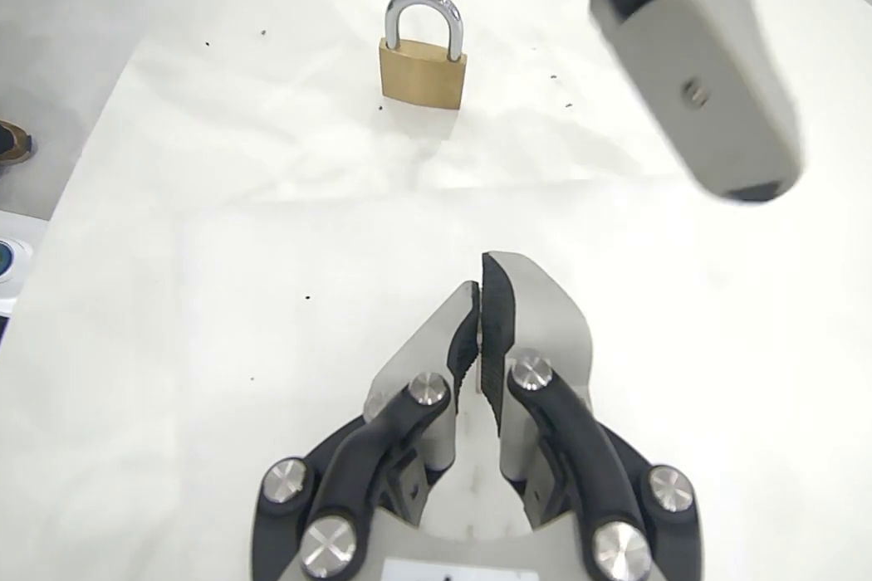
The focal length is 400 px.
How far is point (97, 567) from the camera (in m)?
0.130
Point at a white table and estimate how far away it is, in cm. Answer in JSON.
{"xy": [173, 293], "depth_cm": 17.0}
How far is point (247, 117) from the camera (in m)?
0.209
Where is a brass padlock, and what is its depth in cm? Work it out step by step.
Position in the image: (423, 71)
Edges: (380, 40), (463, 52)
Apparent size = sqrt((463 - 380)**2 + (52 - 40)**2) = 84 px
Actual size ~ 4.3 cm
Depth = focal length * actual size / apparent size = 400 * 4.3 / 84 = 20.5 cm
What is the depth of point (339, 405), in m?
0.161
